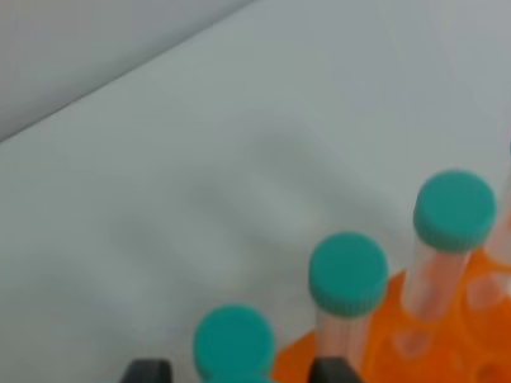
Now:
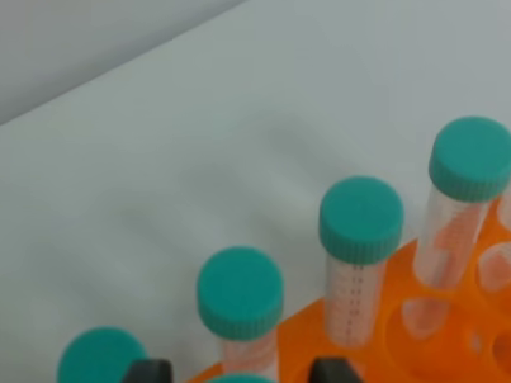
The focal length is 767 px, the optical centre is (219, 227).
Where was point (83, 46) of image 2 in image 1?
[79, 62]
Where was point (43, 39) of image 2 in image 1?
[40, 59]
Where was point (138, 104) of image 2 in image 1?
[135, 120]
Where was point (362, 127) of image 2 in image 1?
[354, 141]
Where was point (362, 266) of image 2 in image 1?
[349, 318]
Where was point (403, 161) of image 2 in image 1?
[395, 175]
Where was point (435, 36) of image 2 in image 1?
[427, 46]
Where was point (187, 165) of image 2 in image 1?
[183, 182]
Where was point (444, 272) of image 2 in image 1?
[430, 304]
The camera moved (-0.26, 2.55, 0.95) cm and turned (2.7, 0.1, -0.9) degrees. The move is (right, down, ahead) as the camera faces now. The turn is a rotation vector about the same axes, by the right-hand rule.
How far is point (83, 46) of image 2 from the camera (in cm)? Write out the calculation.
Same point in image 1: (79, 62)
Lens distortion: small
Corrected for the turn = (79, 62) rotated by (-2.7, -0.1, 0.9) degrees = (81, 97)
Shift in y = 97 - 46 = 51 px
Pixels from centre = 97 - 227 = -130 px
Depth = (focal length * move down - pixels from centre * move ahead) / shift = (767 * 2.55 - (-130) * 0.95) / 51 = (1955.85 - (-123.5)) / 51 = 2079.35 / 51 = 40.8 cm
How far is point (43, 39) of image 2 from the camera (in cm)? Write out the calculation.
Same point in image 1: (40, 59)
Lens distortion: small
Corrected for the turn = (40, 59) rotated by (-2.7, -0.1, 0.9) degrees = (43, 94)
Shift in y = 94 - 39 = 55 px
Pixels from centre = 94 - 227 = -133 px
Depth = (focal length * move down - pixels from centre * move ahead) / shift = (767 * 2.55 - (-133) * 0.95) / 55 = (1955.85 - (-126.35)) / 55 = 2082.2 / 55 = 37.9 cm
